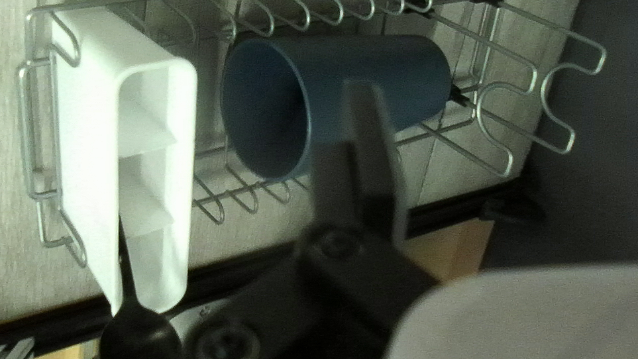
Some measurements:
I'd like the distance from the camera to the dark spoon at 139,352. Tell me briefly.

Approximately 35.5 centimetres.

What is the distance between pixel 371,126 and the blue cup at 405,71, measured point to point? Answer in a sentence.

They're about 35.2 centimetres apart.

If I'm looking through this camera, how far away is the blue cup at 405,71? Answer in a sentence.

I'd say 47.4 centimetres.

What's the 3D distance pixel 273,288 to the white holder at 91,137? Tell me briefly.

Roughly 26.1 centimetres.

